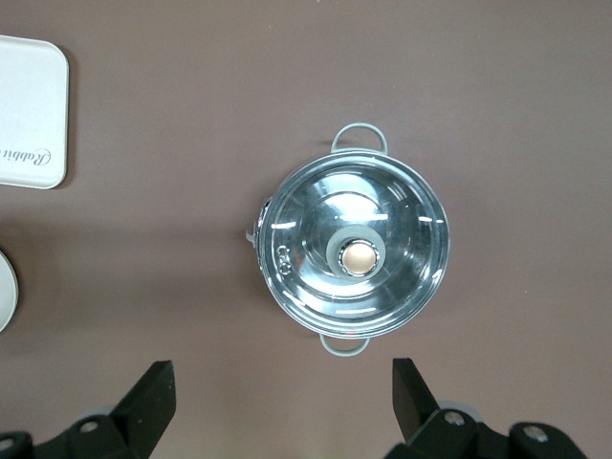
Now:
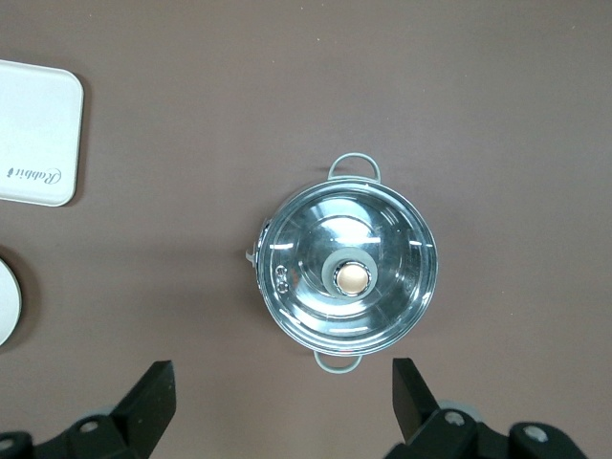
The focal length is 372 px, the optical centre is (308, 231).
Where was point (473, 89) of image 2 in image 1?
[487, 51]
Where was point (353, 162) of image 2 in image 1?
[358, 133]
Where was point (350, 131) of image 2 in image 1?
[354, 101]
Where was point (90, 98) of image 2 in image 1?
[76, 72]
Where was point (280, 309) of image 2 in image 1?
[283, 291]
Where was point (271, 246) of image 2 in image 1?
[272, 225]
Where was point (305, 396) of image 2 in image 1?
[312, 378]
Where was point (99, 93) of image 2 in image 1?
[85, 66]
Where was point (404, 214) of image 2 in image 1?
[414, 188]
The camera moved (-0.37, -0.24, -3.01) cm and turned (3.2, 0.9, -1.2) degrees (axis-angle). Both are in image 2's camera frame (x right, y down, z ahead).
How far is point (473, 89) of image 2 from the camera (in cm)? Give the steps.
In image 1: (487, 51)
Lens distortion: small
Without the rotation = (487, 51) rotated by (-3.2, -0.9, 1.2) degrees = (479, 81)
Shift in y = 81 - 89 = -8 px, too small to triangulate
Depth ~ 60.6 cm
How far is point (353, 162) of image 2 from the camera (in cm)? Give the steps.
In image 1: (358, 133)
Lens distortion: small
Without the rotation = (358, 133) rotated by (-3.2, -0.9, 1.2) degrees = (353, 156)
Shift in y = 156 - 162 = -6 px, too small to triangulate
Depth ~ 61.2 cm
